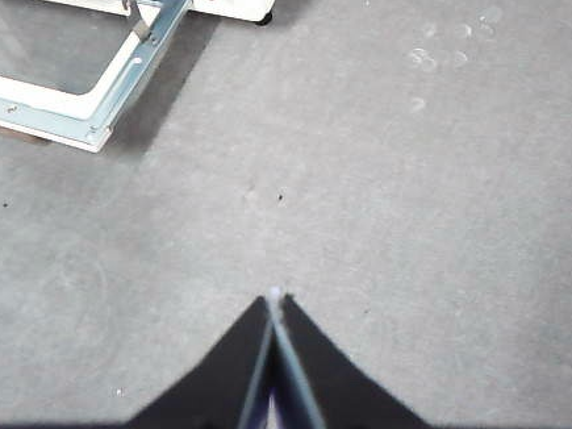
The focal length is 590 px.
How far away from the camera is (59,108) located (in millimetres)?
449

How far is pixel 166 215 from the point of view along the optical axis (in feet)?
1.459

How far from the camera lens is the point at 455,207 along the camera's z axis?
0.414 meters

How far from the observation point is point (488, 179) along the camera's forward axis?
42.0 cm

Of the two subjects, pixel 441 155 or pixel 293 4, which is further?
pixel 293 4

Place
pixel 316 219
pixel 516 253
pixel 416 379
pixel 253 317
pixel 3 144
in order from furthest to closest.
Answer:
1. pixel 3 144
2. pixel 316 219
3. pixel 516 253
4. pixel 416 379
5. pixel 253 317

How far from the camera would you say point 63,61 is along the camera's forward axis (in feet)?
1.761

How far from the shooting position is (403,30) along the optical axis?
1.623ft

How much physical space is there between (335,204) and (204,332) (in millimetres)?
128

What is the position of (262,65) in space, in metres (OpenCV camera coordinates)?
(-0.020, -0.127, 0.500)

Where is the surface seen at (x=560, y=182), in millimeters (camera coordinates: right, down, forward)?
(188, -22, 411)

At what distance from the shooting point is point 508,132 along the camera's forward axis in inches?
17.13

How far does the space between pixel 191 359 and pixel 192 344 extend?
1.0cm

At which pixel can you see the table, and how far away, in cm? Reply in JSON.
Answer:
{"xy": [437, 211], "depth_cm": 41.4}

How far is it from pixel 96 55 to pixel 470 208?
352 mm

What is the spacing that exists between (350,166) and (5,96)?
0.276 m

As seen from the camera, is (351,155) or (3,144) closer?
(351,155)

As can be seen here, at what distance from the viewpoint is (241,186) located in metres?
0.447
